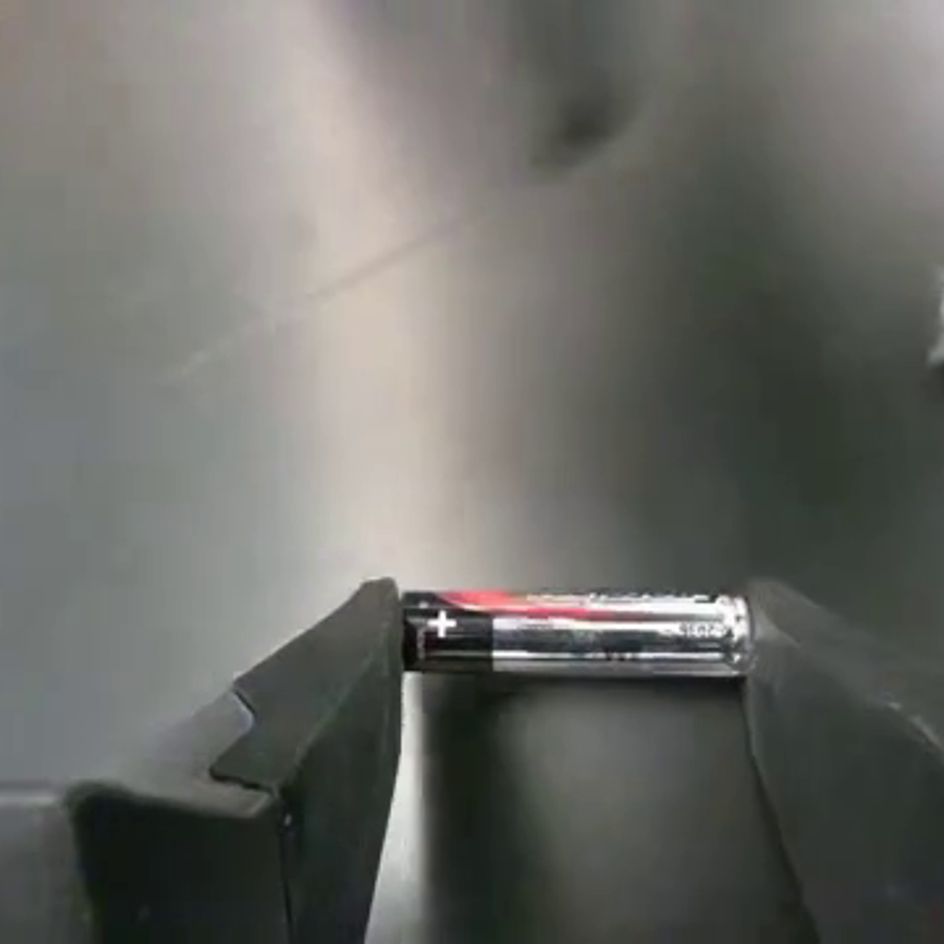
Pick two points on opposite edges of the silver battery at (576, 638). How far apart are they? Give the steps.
Real size ~ 1.0 cm
Endpoints: (576, 593), (576, 677)
Size in the image = 677 - 593 = 84 px
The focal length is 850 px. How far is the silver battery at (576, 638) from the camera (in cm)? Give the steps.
Depth = focal length * real size / size in the image = 850 * 1.0 / 84 = 10.1 cm
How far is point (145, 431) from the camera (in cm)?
15.2
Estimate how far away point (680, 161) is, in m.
0.158
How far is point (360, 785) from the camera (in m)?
0.079
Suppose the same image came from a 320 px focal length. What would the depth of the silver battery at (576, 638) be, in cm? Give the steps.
Depth = focal length * real size / size in the image = 320 * 1.0 / 84 = 3.8 cm
